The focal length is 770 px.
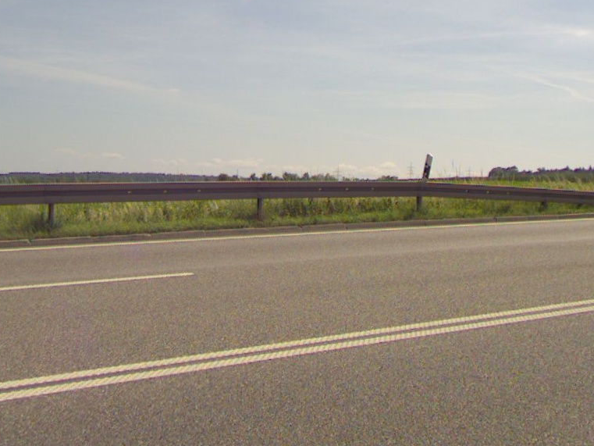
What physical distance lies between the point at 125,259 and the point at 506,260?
15.6ft

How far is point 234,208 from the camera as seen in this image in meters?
14.2

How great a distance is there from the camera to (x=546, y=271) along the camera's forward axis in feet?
31.4

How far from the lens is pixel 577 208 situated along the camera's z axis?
61.8 ft

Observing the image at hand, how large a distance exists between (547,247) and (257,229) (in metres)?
4.49

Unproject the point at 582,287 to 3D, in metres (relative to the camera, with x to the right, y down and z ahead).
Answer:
(2.86, 0.59, 8.40)

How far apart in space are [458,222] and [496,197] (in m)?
3.44

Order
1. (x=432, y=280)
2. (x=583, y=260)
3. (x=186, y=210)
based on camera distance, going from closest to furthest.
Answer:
(x=432, y=280) < (x=583, y=260) < (x=186, y=210)

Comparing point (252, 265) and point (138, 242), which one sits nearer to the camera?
point (252, 265)

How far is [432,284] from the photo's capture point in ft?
27.6

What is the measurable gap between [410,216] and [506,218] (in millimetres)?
2097

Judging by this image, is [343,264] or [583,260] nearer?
[343,264]

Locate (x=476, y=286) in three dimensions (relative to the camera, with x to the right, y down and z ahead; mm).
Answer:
(1835, 612, 8455)

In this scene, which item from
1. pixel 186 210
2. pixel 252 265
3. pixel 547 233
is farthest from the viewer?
pixel 186 210

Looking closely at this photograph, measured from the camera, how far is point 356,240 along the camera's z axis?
11810 millimetres

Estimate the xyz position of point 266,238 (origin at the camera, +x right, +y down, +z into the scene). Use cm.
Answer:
(-49, 22, 1197)

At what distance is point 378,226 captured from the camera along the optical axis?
1425 cm

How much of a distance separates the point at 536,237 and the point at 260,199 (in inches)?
248

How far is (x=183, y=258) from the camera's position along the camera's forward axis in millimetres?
9461

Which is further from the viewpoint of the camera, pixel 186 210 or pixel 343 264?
pixel 186 210

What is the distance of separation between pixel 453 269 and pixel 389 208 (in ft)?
22.6

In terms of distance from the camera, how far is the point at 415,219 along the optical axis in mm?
15677

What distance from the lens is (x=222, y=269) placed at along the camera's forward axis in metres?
8.78
